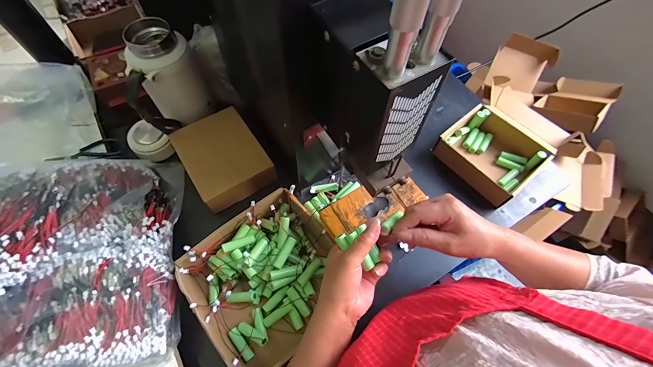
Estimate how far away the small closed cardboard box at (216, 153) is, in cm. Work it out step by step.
Edges: (202, 118), (246, 197)
Actual size ≈ 16.1 cm
Apparent size = √((246 - 202)² + (197 - 118)²) = 90 px
Focal length ≈ 300 px
Distance = focal length × actual size / apparent size = 300 × 16.1 / 90 = 53.7 cm
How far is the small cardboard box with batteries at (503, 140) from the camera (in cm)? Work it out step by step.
Edges: (456, 121), (529, 182)
Actual size ≈ 18.1 cm
Apparent size = √((529 - 456)² + (182 - 121)²) = 95 px
Distance = focal length × actual size / apparent size = 300 × 18.1 / 95 = 57.2 cm
